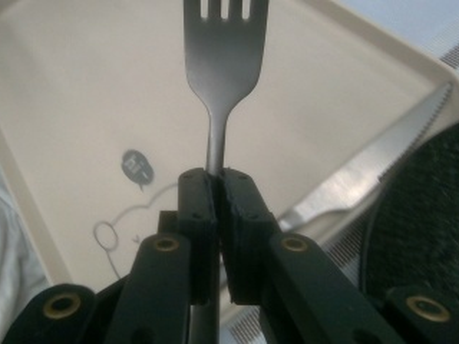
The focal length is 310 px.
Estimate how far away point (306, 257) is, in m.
0.065
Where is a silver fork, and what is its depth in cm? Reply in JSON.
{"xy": [224, 39], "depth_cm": 9.2}
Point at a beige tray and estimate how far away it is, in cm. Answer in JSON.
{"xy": [69, 65], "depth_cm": 27.4}
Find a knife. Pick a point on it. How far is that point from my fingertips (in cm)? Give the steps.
Where the fingertips would meet: pixel (209, 190), depth ~ 11.2 cm
Knife: pixel (336, 197), depth ~ 17.4 cm
Forward = object depth - fingertip depth = 17.4 - 11.2 = 6.2 cm
Right of the fingertips ~ 7.6 cm
Down from the fingertips ~ 0.8 cm
Total distance = sqrt(forward**2 + right**2 + down**2) = sqrt(6.2**2 + 7.6**2 + 0.8**2) = 9.8 cm
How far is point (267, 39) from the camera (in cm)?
23.3
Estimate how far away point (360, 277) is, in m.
0.144
